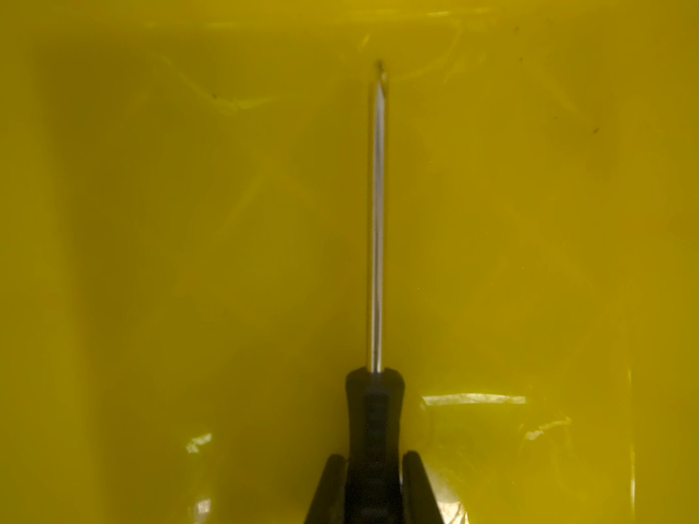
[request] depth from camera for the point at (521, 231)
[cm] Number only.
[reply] 9.9
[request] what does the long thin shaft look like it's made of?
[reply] shiny metal
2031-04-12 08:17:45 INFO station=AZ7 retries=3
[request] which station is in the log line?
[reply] the station is AZ7.
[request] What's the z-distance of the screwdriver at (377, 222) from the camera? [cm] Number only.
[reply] 9.5
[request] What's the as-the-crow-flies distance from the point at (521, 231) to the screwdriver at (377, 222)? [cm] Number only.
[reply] 4.4
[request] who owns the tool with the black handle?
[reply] i can't tell who owns it from the photo.
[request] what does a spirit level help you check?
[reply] whether a surface is level
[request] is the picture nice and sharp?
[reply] no, it looks a bit soft and blurry.
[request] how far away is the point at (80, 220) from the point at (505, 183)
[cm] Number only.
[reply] 11.6
